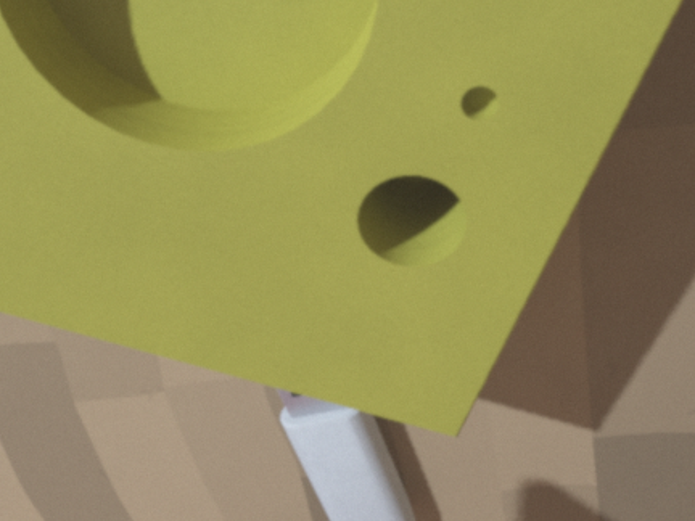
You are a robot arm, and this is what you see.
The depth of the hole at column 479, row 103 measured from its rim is 0.3 centimeters.
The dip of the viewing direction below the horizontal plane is 54°.
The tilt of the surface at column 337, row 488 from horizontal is 0°.
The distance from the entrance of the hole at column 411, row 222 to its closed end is 2.3 centimeters.
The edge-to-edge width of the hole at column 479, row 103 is 0.5 centimeters.
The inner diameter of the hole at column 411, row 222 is 1.5 centimeters.
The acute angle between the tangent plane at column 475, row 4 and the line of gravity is 90°.
